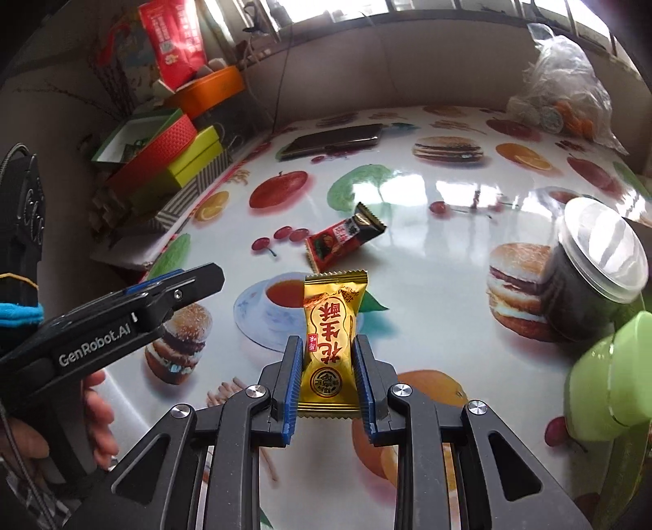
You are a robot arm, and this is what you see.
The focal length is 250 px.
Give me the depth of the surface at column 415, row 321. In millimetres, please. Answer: 146 mm, roughly.
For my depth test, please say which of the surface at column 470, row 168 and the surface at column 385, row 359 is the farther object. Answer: I think the surface at column 470, row 168.
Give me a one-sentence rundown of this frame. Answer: A black gripper is positioned at a gold snack packet on a table covered with a food-print sheet, with another small packet, a dark flat device, a lidded cup and stacked colourful boxes around it.
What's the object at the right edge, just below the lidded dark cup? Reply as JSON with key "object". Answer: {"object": "light green plastic container"}
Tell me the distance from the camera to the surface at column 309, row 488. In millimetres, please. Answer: The depth is 103 mm.
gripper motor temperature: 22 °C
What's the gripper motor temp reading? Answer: The gripper motor is at 22 °C.
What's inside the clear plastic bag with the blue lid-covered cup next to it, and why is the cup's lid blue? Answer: The cup's lid isn't blue, it's whitish and translucent, and the bag holds something orange.
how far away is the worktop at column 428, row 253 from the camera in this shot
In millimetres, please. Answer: 174 mm.
